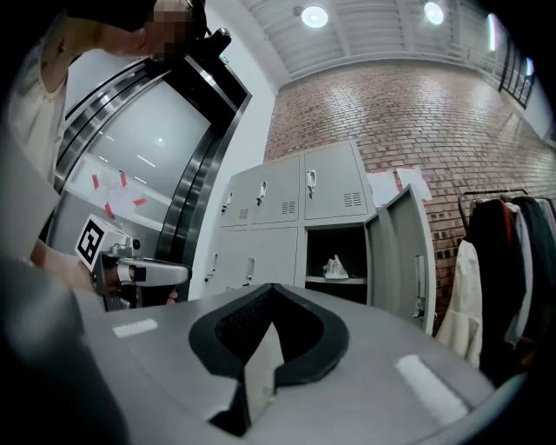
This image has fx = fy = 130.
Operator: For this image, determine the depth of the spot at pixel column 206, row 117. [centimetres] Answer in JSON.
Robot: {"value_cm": 103.2}
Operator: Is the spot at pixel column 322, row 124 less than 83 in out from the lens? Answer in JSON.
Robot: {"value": true}
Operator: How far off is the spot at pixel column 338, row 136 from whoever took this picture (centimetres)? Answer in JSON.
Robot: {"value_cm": 115.1}
